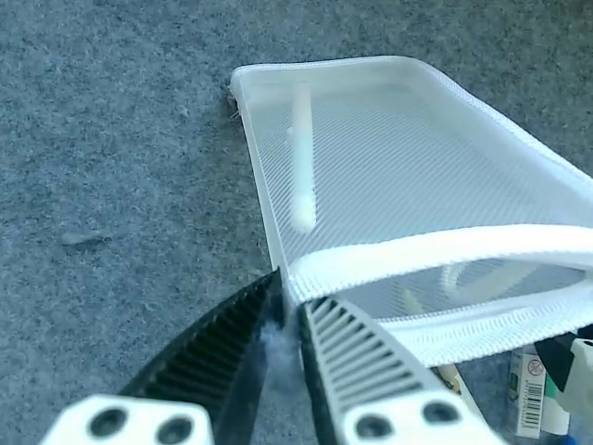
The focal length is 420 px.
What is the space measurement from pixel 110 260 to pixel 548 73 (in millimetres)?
324

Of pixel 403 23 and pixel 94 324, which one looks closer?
pixel 94 324

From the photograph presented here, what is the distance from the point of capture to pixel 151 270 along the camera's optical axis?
0.894 ft

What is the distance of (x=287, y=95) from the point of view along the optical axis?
277mm

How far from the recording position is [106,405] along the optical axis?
7.5 centimetres

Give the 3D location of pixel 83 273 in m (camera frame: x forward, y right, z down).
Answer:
(0.271, -0.136, 0.033)

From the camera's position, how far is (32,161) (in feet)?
0.903

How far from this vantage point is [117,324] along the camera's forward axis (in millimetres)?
269

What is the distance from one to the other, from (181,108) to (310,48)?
0.097 meters

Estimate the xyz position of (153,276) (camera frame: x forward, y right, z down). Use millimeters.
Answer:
(272, -92, 36)

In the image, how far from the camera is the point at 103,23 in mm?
285

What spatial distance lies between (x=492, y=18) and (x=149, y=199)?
268 mm

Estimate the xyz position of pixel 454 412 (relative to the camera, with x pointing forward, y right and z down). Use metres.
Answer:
(0.074, 0.028, 0.033)

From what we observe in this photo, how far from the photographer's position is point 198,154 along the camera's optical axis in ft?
0.918

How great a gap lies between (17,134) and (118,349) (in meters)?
0.156

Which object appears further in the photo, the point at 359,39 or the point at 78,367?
the point at 359,39

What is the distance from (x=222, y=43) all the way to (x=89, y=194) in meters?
0.135

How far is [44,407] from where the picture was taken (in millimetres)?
264

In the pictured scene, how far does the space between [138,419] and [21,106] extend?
27.9 cm

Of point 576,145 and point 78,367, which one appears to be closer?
point 78,367

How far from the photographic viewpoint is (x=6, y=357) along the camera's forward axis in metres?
0.265
